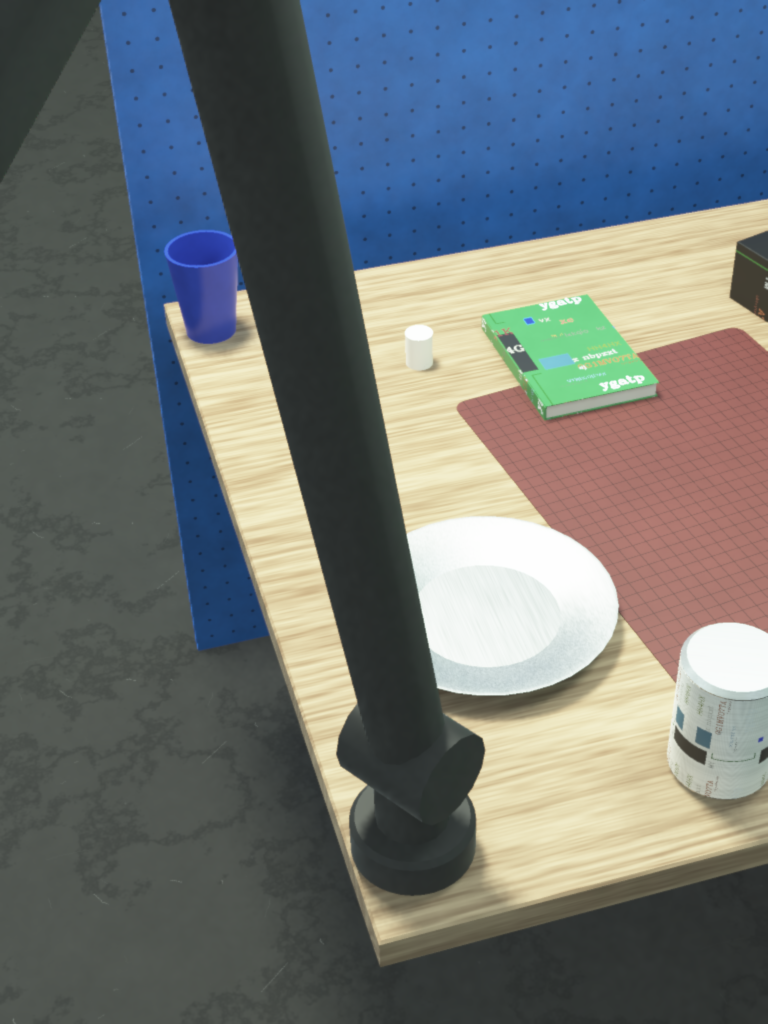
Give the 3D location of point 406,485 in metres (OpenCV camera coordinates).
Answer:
(0.020, -0.024, 1.362)

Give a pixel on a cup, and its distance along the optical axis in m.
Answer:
(205,283), 1.495 m

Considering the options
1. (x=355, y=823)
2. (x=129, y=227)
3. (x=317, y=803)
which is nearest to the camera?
(x=355, y=823)

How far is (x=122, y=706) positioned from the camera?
2.007 metres

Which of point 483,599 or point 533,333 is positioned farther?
point 533,333

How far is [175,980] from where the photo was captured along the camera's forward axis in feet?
5.521

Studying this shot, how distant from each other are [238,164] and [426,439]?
0.794 m

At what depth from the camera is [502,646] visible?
3.913 feet

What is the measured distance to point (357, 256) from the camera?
69.63 inches

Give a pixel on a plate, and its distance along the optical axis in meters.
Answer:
(509,604), 1.230 meters

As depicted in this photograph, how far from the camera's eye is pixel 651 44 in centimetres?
170.7

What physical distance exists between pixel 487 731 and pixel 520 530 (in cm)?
21.4

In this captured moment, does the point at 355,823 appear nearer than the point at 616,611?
Yes

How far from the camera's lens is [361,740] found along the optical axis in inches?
38.23

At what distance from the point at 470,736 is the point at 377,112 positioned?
914 millimetres

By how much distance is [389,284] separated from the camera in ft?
5.349

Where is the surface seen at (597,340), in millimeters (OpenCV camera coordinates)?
(212, -171, 1503)

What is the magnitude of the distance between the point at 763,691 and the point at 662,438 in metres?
0.438

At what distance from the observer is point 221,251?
1542 mm
